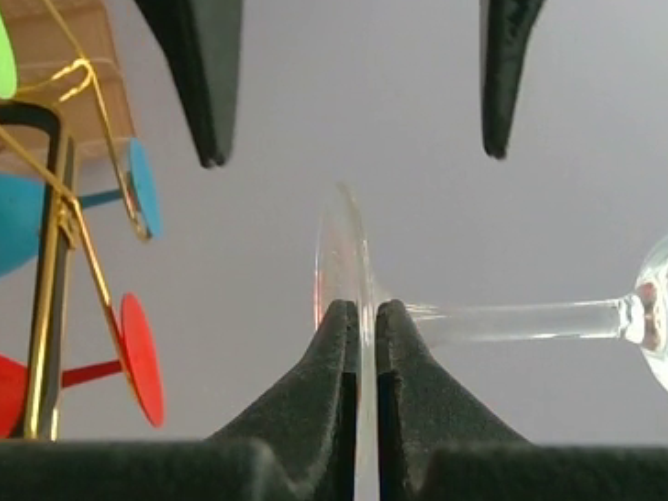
| sensor-to-pixel column 254, row 323 distance | 0.834m |
| pixel column 601, row 411–pixel column 490, row 287 distance | 0.199m |
| pixel column 177, row 162 camera depth | 0.820m |
| estimated depth of pixel column 490, row 287 | 0.868m |
